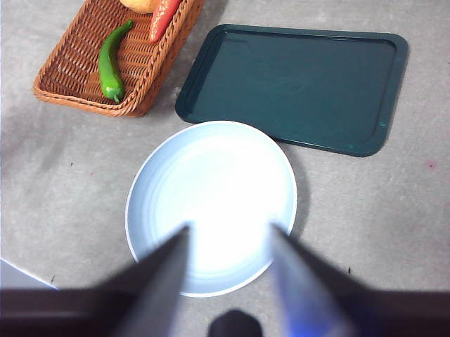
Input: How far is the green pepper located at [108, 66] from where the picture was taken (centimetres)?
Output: about 45.5 centimetres
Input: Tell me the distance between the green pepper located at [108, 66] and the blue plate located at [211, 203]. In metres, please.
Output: about 0.254 metres
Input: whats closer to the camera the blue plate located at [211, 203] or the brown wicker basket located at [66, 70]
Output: the blue plate
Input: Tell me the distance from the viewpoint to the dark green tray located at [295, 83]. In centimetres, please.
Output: about 39.7 centimetres
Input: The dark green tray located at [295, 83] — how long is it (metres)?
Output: about 0.270 metres
